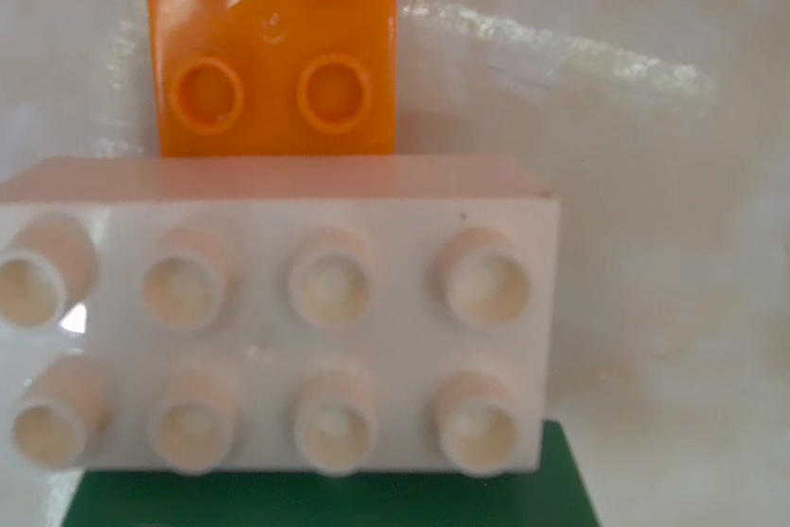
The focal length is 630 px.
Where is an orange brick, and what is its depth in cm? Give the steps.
Location: (269, 14)
Opposite edges: (150, 17), (395, 15)
Apparent span = √((395 - 150)² + (17 - 15)²) = 245 px
True span ≈ 3.0 cm
Distance from the camera = focal length · true span / apparent span = 630 · 3.0 / 245 = 7.7 cm
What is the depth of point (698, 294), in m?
0.112
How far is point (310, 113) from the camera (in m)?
0.077
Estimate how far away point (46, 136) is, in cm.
10.6
